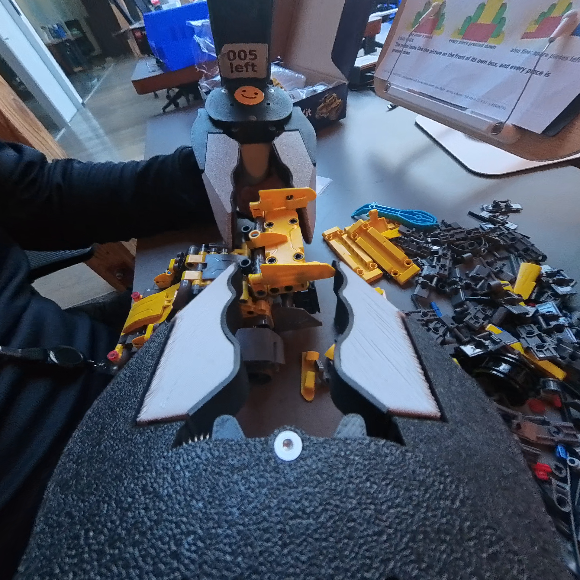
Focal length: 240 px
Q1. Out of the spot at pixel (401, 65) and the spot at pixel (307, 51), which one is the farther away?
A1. the spot at pixel (307, 51)

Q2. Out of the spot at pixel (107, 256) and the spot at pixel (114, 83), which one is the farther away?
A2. the spot at pixel (114, 83)

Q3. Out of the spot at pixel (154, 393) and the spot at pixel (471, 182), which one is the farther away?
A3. the spot at pixel (471, 182)

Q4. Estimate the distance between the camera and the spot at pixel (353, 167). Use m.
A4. 0.388 m

